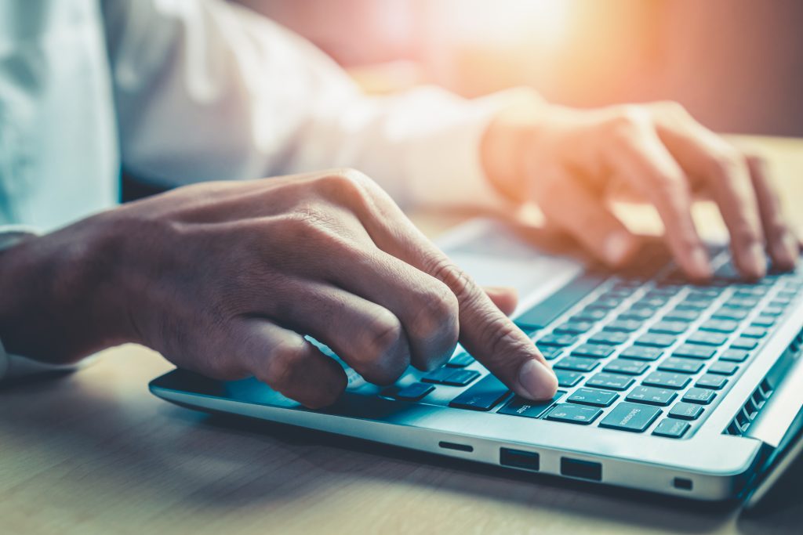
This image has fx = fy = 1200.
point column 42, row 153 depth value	39.2 in
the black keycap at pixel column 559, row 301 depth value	33.3 in
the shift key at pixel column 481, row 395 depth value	25.9 in
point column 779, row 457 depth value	23.2 in
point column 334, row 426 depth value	25.7 in
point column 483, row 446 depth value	24.2 in
